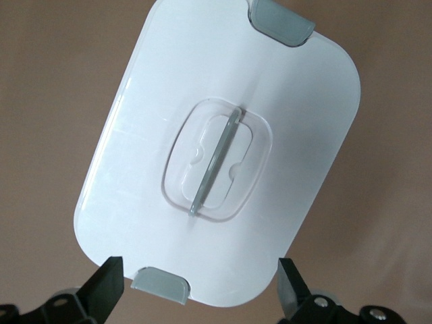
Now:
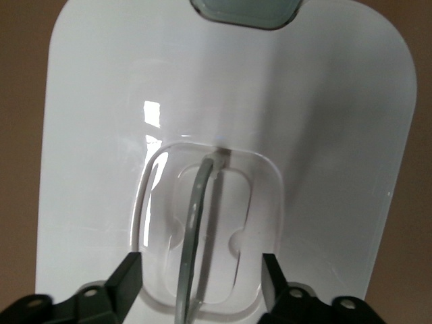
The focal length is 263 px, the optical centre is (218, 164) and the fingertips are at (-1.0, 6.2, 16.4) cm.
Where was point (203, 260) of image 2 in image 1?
[210, 177]
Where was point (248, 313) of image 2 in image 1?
[227, 220]
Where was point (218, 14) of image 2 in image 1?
[262, 28]
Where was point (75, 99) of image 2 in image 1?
[157, 51]
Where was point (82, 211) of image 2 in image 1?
[141, 125]
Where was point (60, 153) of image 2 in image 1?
[137, 83]
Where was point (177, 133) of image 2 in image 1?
[216, 92]
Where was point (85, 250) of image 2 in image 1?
[134, 152]
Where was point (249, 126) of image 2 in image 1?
[261, 100]
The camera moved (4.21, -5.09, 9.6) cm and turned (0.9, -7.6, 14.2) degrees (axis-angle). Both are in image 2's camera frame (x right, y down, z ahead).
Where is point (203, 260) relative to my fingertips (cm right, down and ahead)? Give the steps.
Same point in image 1: (210, 177)
Lens distortion: small
With the camera's turn undone = (210, 177) rotated by (-0.9, 7.6, -14.2) degrees = (249, 178)
Disparity in y = 178 - 260 = -82 px
Pixels from centre = 178 - 164 = 14 px
Depth = (focal length * move down - pixels from centre * move ahead) / disparity = (263 * (-5.09) - 14 * 9.6) / (-82) = (-1338.67 - 134.4) / (-82) = -1473.07 / (-82) = 18.0 cm
Right of the camera = (x - centre x) * depth / focal length = (203 - 218) * 18.0 / 263 = -1.0 cm
Down from the camera = (y - centre y) * depth / focal length = (260 - 164) * 18.0 / 263 = 6.6 cm
Offset = (right, down, depth) - fingertips = (-1.0, 6.6, 18.0) - (-1.0, 6.2, 16.4) = (0.0, 0.4, 1.6) cm
Between the fingers? maybe
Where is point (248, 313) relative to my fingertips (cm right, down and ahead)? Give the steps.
Same point in image 1: (227, 220)
Lens distortion: small
With the camera's turn undone = (227, 220) rotated by (-0.9, 7.6, -14.2) degrees = (276, 217)
Disparity in y = 217 - 313 = -96 px
Pixels from centre = 217 - 164 = 53 px
Depth = (focal length * move down - pixels from centre * move ahead) / disparity = (263 * (-5.09) - 53 * 9.6) / (-96) = (-1338.67 - 508.8) / (-96) = -1847.47 / (-96) = 19.2 cm
Right of the camera = (x - centre x) * depth / focal length = (248 - 218) * 19.2 / 263 = 2.2 cm
Down from the camera = (y - centre y) * depth / focal length = (313 - 164) * 19.2 / 263 = 10.9 cm
Offset = (right, down, depth) - fingertips = (2.2, 10.9, 19.2) - (-1.0, 6.2, 16.4) = (3.2, 4.7, 2.8) cm
Between the fingers? no
